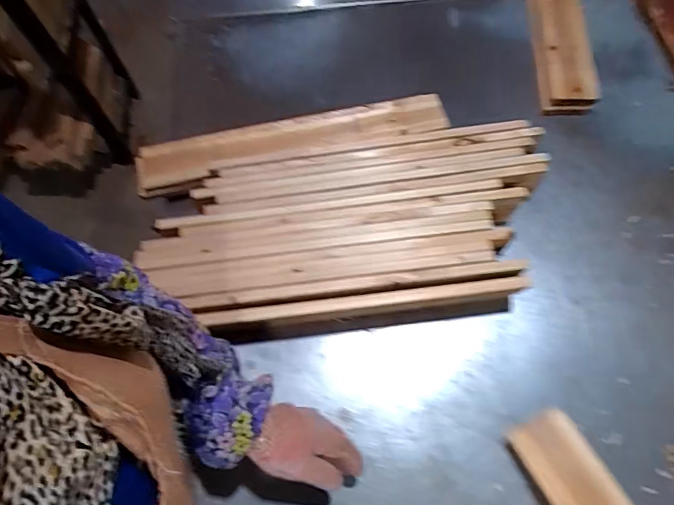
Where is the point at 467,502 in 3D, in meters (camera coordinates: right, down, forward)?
(0.165, 0.316, 0.588)

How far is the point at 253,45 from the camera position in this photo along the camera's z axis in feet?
2.996

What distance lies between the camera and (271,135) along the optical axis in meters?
0.747

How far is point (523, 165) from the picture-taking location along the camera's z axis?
0.687 m

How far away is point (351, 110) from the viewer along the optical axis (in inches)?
30.15

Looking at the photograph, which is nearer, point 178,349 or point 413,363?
point 178,349

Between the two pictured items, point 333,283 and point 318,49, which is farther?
point 318,49

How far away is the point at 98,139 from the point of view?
139.1cm

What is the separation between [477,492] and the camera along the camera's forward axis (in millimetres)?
592

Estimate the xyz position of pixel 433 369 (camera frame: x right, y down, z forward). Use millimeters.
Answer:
(137, 167, 663)

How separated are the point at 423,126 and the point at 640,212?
1.209ft

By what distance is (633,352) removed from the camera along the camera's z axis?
658 millimetres

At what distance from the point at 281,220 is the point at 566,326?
0.442 meters

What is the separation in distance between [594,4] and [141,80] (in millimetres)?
1389

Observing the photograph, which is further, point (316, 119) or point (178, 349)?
point (316, 119)

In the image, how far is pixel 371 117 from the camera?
0.765 meters

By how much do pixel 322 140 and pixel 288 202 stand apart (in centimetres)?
13.0

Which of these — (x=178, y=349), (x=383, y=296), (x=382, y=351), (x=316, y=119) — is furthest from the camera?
(x=316, y=119)

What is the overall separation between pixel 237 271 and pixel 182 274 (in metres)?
0.074

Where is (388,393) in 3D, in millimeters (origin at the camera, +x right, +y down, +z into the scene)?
(73, 198, 653)

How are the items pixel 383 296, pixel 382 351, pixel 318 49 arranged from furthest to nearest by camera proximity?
1. pixel 318 49
2. pixel 382 351
3. pixel 383 296

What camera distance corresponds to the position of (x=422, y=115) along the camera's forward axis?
29.74 inches

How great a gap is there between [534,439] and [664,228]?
393mm
